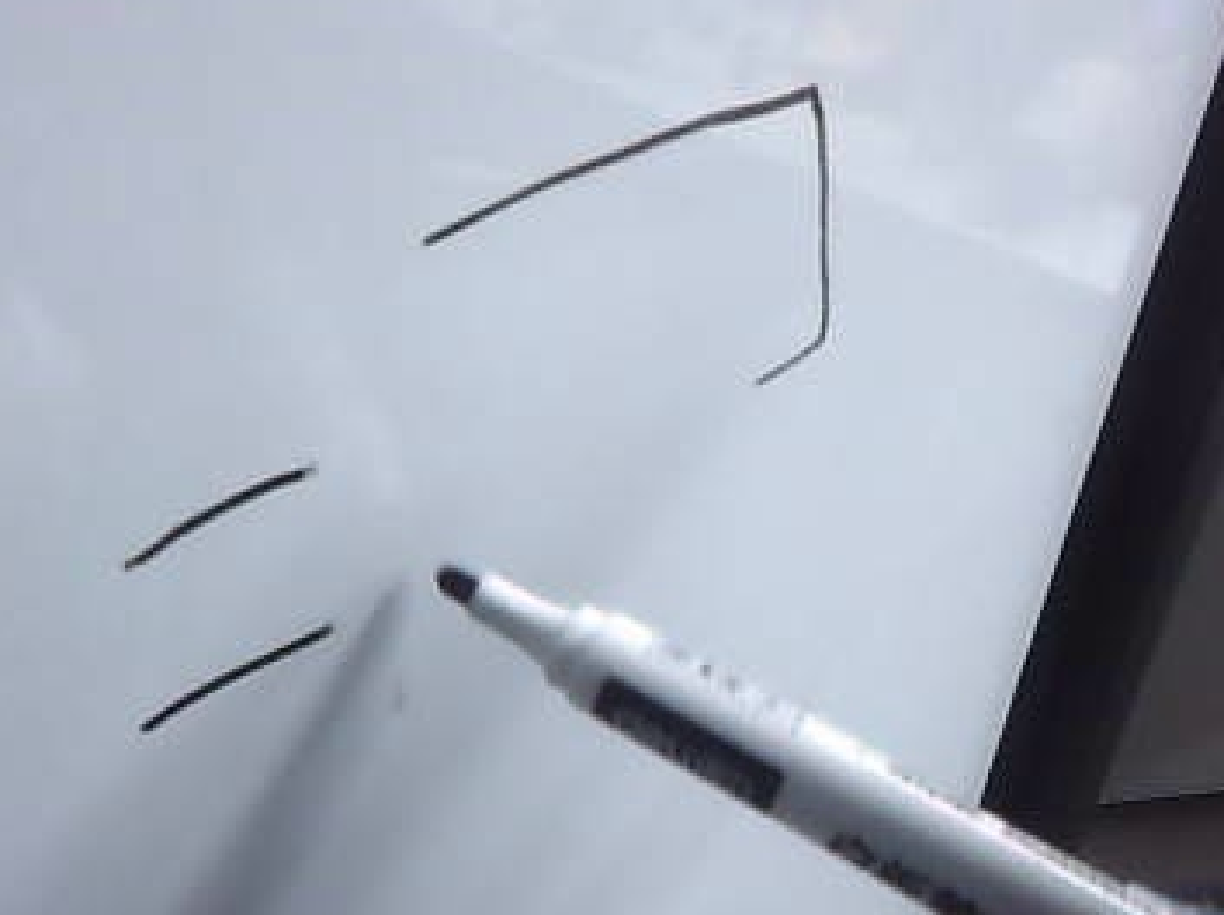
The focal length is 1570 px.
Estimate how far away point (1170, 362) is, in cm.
36.1
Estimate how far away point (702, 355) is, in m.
0.257
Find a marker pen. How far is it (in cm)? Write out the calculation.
Pixel: (781, 757)
Edges: (843, 857), (891, 764)
Size in the image = √((891 − 843)² + (857 − 764)²) = 105 px
Real size ≈ 1.4 cm
Distance from the camera = focal length × real size / size in the image = 1570 × 1.4 / 105 = 20.9 cm
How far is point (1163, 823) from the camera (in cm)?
162.7
